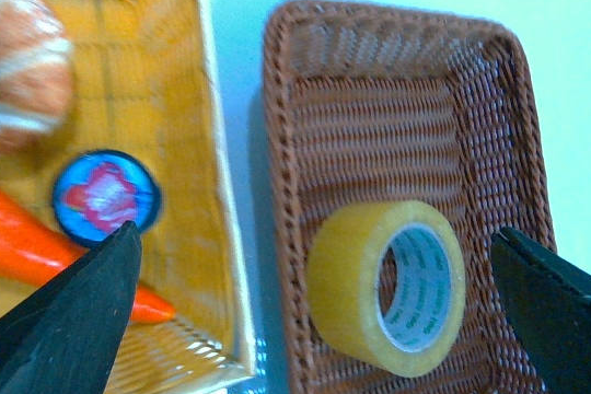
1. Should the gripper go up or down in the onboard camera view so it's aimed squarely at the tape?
down
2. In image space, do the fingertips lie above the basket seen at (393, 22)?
no
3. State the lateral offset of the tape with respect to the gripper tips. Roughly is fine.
right by 8 centimeters
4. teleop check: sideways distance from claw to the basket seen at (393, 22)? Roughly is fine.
right by 8 centimeters
